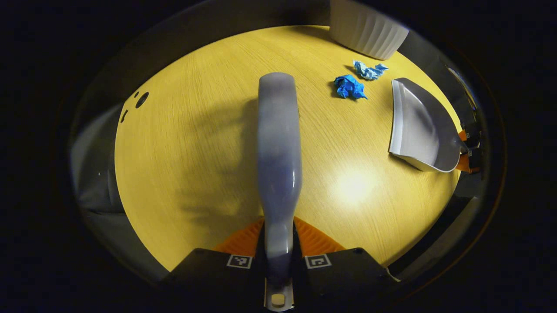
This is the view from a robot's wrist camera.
Q1. how far away is the yellow table at (196,143) from the camera in this shot
Measure in centimeters.
A1. 17.5 cm.

Q2. which one closer to camera, the spot at (264,181) or the spot at (204,135)?
A2. The spot at (264,181).

Q3. Range to the spot at (333,245)? Measure in centimeters.
A3. 8.1 cm.

Q4. Distance of the spot at (316,133) from the lens? Measure in centimeters.
A4. 17.1 cm.

Q5. Is the spot at (314,168) or is the spot at (287,179) the farther one from the camera?
A5. The spot at (314,168).

Q6. Distance of the yellow table at (196,143) relative to the spot at (264,181)? Measure in centimeters.
A6. 13.6 cm.

